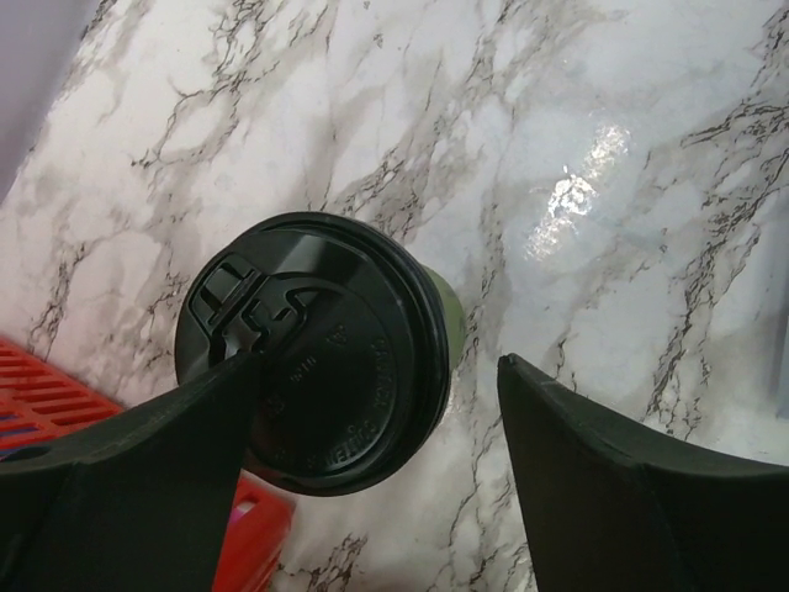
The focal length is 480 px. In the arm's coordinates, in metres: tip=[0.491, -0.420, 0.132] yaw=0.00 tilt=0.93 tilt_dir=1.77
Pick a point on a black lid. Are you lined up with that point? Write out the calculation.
Black lid: at (318, 292)
Going straight down, the gripper lands at: (377, 362)
Offset right in the image ≈ -0.013 m
Offset up in the image ≈ 0.021 m
Image right, in the arm's axes = (cos(yaw), sin(yaw)) = (cos(0.00), sin(0.00)) = (1.000, 0.000)
Image up, in the arm's axes = (-sin(yaw), cos(yaw)) = (0.000, 1.000)
Move = offset right × image right + offset up × image up = -0.013 × (1.000, 0.000) + 0.021 × (0.000, 1.000) = (-0.013, 0.021) m
New position = tip + move = (0.491, -0.420) + (-0.013, 0.021) = (0.478, -0.399) m
Length of the move = √((-0.013)² + 0.021²) = 0.025 m
Lined up (within 0.02 m)? 0.025 ≥ 0.02, so no
